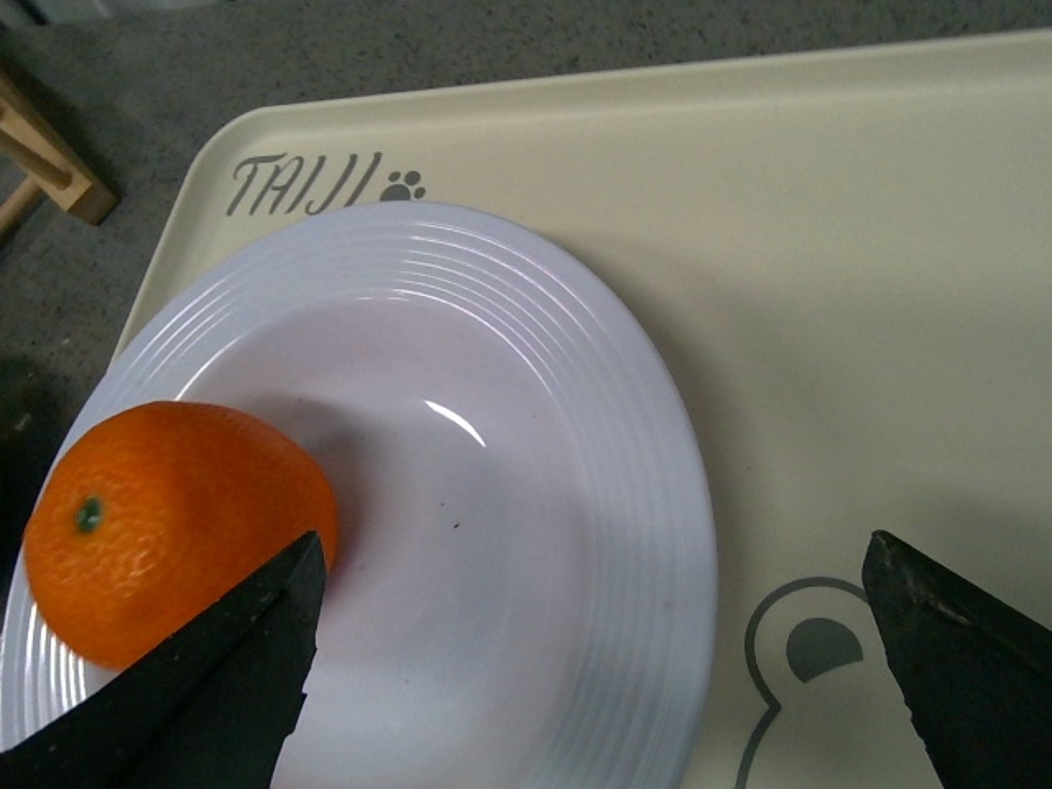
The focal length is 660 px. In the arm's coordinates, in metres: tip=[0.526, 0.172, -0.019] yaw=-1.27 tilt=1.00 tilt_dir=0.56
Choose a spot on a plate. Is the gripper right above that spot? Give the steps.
Plate: at (516, 628)
Going straight down, the gripper lands at: (642, 591)
Offset right in the picture: about -0.036 m
Offset up in the picture: about -0.005 m
Picture right, in the arm's axes = (cos(yaw), sin(yaw)) = (cos(-1.27), sin(-1.27)) = (0.296, -0.955)
Picture up, in the arm's axes = (-sin(yaw), cos(yaw)) = (0.955, 0.296)
Move = offset right * picture right + offset up * picture up = -0.036 * (0.296, -0.955) + (-0.005) * (0.955, 0.296) = (-0.015, 0.033) m
New position = tip + move = (0.526, 0.172) + (-0.015, 0.033) = (0.511, 0.205) m
Length of the move = sqrt((-0.015)^2 + 0.033^2) = 0.036 m
Lined up (within 0.02 m)? 0.036 >= 0.02, so no
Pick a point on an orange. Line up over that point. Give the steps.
Orange: at (173, 497)
Going straight down, the gripper lands at: (642, 591)
Offset right in the picture: about -0.098 m
Offset up in the picture: about 0.020 m
Picture right, in the arm's axes = (cos(yaw), sin(yaw)) = (cos(-1.27), sin(-1.27)) = (0.296, -0.955)
Picture up, in the arm's axes = (-sin(yaw), cos(yaw)) = (0.955, 0.296)
Move = offset right * picture right + offset up * picture up = -0.098 * (0.296, -0.955) + 0.020 * (0.955, 0.296) = (-0.010, 0.100) m
New position = tip + move = (0.526, 0.172) + (-0.010, 0.100) = (0.516, 0.272) m
Length of the move = sqrt((-0.010)^2 + 0.100^2) = 0.100 m
Lined up to begin with (within 0.02 m)? 0.100 >= 0.02, so no
